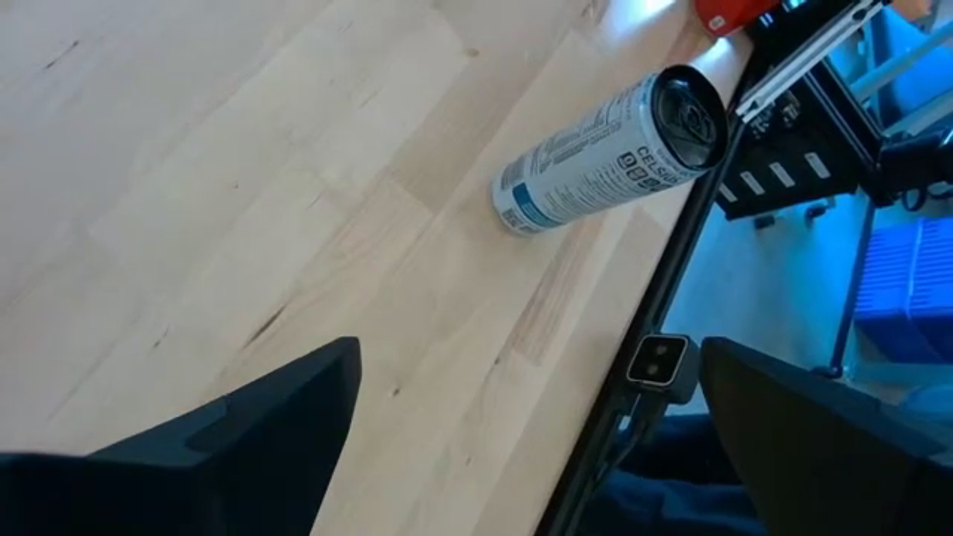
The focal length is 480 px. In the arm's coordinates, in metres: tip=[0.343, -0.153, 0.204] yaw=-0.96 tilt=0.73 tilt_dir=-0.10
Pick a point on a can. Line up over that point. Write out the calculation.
Can: pixel (646, 143)
Going straight down, the gripper lands at: (321, 358)
Offset right in the image: about 0.111 m
Offset up in the image: about 0.101 m
Image right, in the arm's axes = (cos(yaw), sin(yaw)) = (cos(-0.96), sin(-0.96)) = (0.574, -0.819)
Image up, in the arm's axes = (-sin(yaw), cos(yaw)) = (0.819, 0.574)
Move = offset right * image right + offset up * image up = 0.111 * (0.574, -0.819) + 0.101 * (0.819, 0.574) = (0.146, -0.033) m
Goal = tip + move = (0.343, -0.153) + (0.146, -0.033) = (0.489, -0.186) m
Distance to move = sqrt(0.146^2 + (-0.033)^2) = 0.150 m
Lined up before the move (within 0.02 m)? 0.150 >= 0.02, so no
